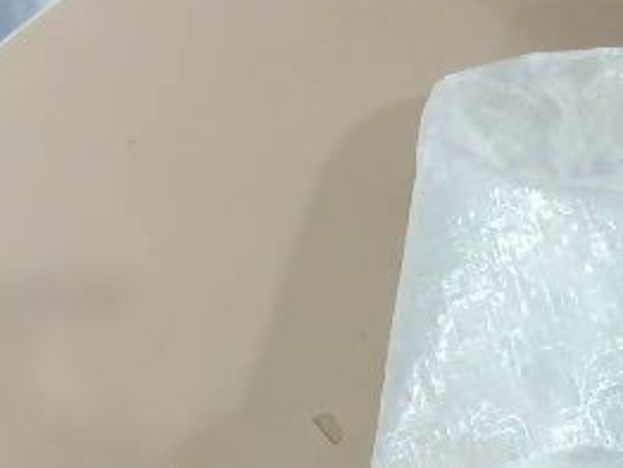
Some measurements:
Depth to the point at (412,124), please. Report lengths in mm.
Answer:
About 323 millimetres
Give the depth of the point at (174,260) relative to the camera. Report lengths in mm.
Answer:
About 314 millimetres
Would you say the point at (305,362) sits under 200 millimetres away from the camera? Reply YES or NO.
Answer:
NO
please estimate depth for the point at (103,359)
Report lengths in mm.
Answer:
About 310 millimetres
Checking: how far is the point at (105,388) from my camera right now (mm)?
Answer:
About 309 millimetres
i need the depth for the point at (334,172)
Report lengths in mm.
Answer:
About 320 millimetres
